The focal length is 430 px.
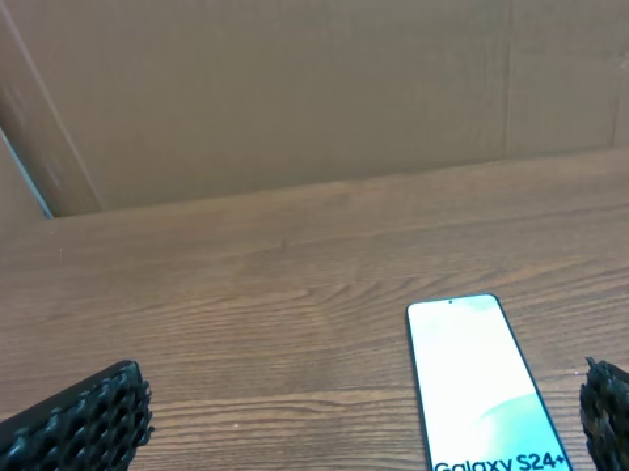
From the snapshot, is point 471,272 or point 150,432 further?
point 471,272

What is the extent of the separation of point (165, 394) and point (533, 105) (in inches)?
21.22

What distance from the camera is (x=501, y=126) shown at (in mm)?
558

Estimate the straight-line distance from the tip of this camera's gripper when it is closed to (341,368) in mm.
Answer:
232

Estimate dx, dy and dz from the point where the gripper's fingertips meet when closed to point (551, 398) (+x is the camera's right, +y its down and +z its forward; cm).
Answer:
(14.2, 7.0, 16.1)

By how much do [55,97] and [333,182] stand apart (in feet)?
1.381

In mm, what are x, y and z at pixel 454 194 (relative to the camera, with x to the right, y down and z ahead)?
(174, -52, 518)

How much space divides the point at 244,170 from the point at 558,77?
0.452 metres

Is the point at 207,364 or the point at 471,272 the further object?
the point at 471,272

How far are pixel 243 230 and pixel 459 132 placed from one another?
320 millimetres

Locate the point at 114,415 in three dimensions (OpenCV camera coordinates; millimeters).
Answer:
(-39, 36, 88)

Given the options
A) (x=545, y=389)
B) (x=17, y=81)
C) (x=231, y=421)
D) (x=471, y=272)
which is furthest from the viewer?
(x=17, y=81)

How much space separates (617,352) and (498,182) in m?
0.292

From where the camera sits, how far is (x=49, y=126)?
26.66 inches

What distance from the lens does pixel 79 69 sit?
2.047ft

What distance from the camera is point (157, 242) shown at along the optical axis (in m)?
0.563

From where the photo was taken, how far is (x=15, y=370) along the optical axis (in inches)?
15.68

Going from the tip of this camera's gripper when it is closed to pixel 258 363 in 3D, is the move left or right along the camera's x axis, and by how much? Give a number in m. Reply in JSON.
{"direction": "left", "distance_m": 0.051}

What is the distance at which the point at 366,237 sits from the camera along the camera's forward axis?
0.472 metres

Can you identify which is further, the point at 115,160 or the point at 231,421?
the point at 115,160

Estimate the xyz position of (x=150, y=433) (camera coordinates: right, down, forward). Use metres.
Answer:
(-0.114, 0.139, 0.309)

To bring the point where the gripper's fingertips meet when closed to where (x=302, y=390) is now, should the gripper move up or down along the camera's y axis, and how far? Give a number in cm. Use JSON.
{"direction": "down", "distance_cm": 7.8}

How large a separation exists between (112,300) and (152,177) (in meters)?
0.275

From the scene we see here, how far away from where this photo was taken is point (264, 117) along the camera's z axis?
0.607 metres

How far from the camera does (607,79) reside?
1.668ft

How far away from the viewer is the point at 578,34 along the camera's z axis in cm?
48.9

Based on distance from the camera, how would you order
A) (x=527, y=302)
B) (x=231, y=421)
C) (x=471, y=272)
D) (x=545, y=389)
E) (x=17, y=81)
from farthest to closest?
(x=17, y=81)
(x=471, y=272)
(x=527, y=302)
(x=231, y=421)
(x=545, y=389)
